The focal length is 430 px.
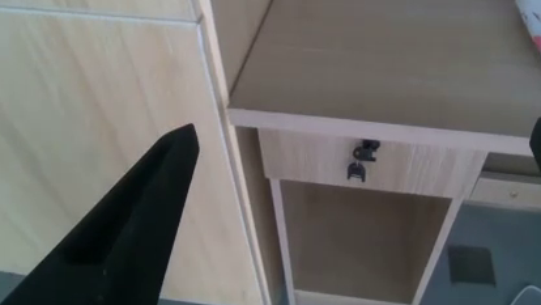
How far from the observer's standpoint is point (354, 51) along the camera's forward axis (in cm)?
55.2

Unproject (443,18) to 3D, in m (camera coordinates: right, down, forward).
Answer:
(0.246, -0.188, 0.583)

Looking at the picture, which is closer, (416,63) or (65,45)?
(65,45)

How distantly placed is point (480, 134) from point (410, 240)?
21.30 inches

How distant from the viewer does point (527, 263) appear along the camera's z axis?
0.982 m

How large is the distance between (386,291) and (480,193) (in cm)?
42.9

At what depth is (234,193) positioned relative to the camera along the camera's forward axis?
619 mm

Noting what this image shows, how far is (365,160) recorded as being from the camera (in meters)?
0.507

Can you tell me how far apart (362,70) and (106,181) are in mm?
407

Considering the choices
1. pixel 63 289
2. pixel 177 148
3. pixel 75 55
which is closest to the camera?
pixel 63 289

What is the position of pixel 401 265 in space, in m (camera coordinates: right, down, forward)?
(0.291, 0.250, 0.916)

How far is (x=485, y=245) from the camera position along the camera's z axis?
1.022 metres

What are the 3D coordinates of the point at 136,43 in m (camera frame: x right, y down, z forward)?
(-0.134, -0.110, 0.461)

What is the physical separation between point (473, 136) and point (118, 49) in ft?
1.283

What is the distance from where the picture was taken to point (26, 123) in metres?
0.601

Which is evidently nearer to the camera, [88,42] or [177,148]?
[177,148]

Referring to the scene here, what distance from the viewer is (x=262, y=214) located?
2.342ft

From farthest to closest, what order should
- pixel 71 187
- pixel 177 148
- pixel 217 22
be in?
pixel 71 187, pixel 217 22, pixel 177 148

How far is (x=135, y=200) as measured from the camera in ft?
0.339

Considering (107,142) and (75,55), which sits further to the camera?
(107,142)

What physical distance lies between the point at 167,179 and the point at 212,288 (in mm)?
818

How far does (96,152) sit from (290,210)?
31.8cm

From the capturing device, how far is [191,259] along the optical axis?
802 mm
